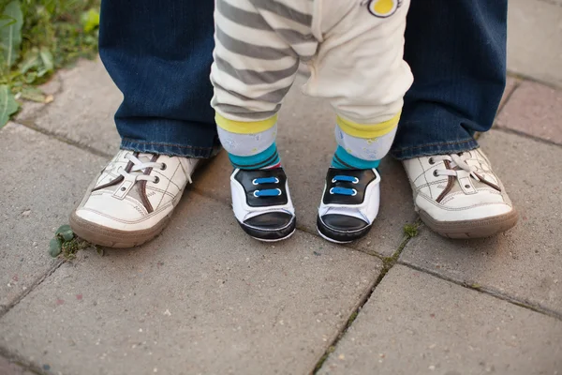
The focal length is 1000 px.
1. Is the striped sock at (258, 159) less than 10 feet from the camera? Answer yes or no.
Yes
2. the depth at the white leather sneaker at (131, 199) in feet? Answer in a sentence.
In camera coordinates, the white leather sneaker at (131, 199) has a depth of 4.5 feet.
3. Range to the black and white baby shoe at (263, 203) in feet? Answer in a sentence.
The camera sees the black and white baby shoe at (263, 203) at a depth of 4.5 feet.
